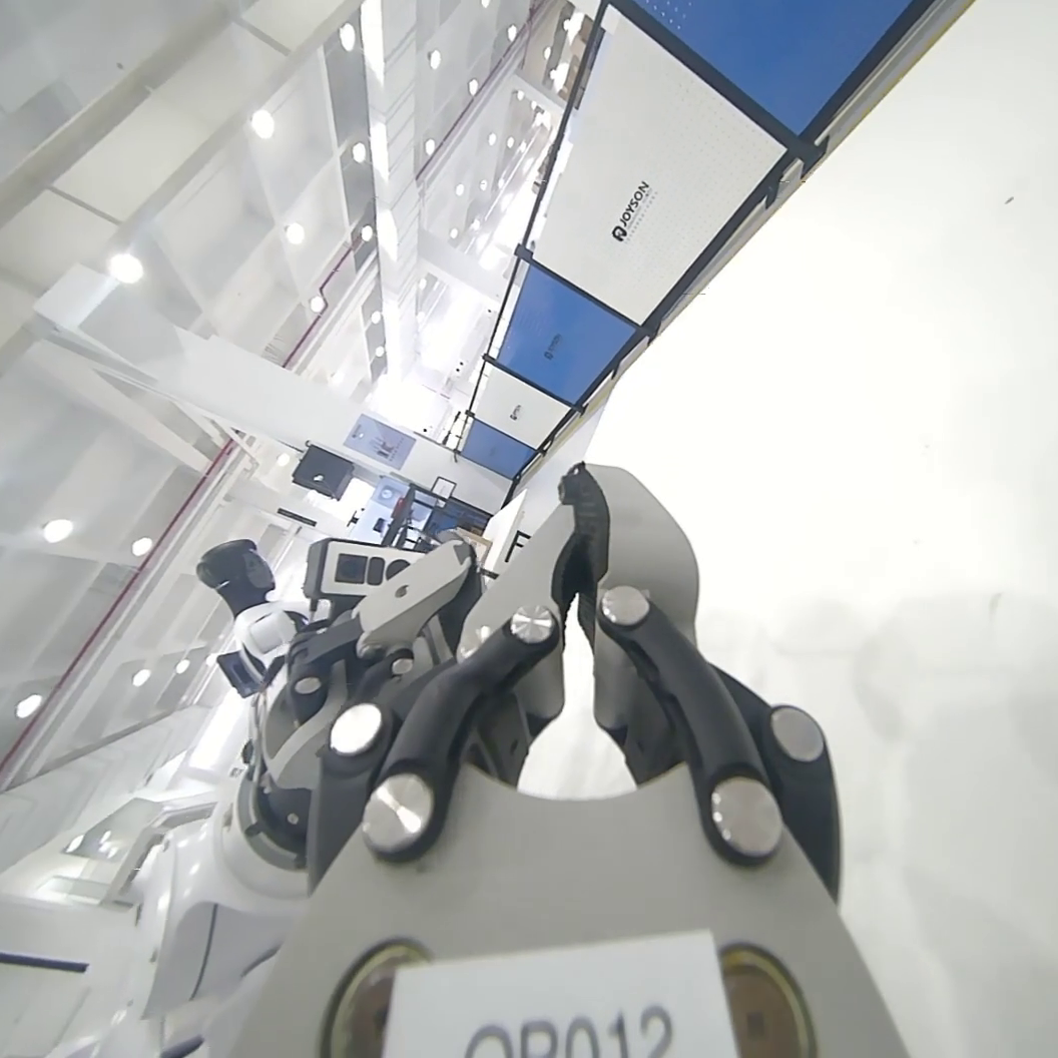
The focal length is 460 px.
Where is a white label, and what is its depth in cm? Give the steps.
Position in the image: (649, 997)
Endpoints: (392, 994), (724, 994)
Size in pixels = 724 − 392 = 332 px
Real size ≈ 3.3 cm
Distance = focal length × real size / size in pixels = 460 × 3.3 / 332 = 4.6 cm
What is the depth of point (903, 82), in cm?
32.0
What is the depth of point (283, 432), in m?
4.039
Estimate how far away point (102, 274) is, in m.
3.182
